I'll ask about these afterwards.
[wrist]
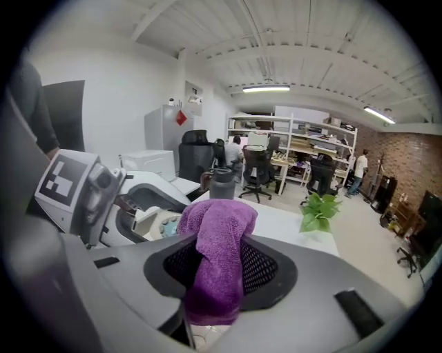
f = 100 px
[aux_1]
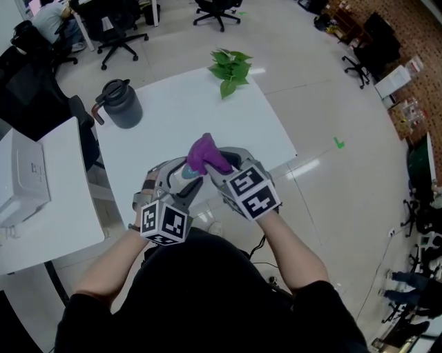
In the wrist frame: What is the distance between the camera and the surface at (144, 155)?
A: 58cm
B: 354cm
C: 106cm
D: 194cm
A
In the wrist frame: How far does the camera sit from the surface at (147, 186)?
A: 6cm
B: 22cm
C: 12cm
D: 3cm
C
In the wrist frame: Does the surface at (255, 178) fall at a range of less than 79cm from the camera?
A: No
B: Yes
A
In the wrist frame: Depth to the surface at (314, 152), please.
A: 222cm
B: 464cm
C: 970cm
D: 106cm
A
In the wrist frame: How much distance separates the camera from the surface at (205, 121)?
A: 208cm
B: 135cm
A
